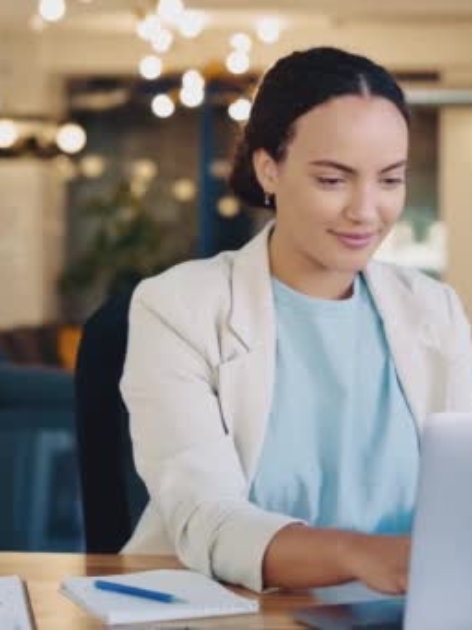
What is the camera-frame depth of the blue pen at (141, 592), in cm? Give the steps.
Opposite edges: (93, 583), (179, 600)
Actual size parallel to the image plane ≈ 9.7 cm
Size in the image = √((179 − 93)² + (600 − 583)²) = 88 px
Focal length ≈ 1550 px
Depth = focal length × actual size / size in the image = 1550 × 9.7 / 88 = 170.9 cm
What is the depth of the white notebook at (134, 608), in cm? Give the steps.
Opposite edges: (61, 583), (258, 610)
Actual size parallel to the image plane ≈ 21.6 cm
Size in the image = √((258 − 61)² + (610 − 583)²) = 199 px
Depth = focal length × actual size / size in the image = 1550 × 21.6 / 199 = 168.2 cm
